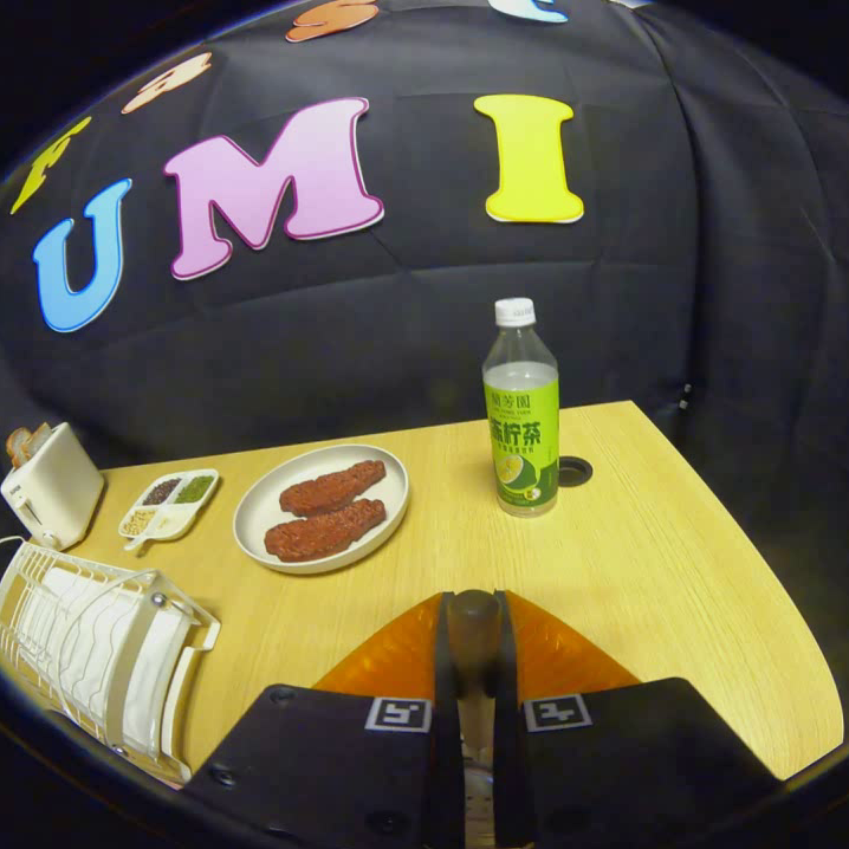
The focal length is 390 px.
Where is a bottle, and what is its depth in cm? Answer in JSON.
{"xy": [518, 364], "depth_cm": 28.7}
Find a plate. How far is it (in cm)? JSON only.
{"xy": [260, 516], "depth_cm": 38.1}
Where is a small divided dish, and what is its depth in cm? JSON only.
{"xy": [176, 492], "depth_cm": 42.3}
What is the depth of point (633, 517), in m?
0.328
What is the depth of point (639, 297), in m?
0.599
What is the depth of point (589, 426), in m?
0.481
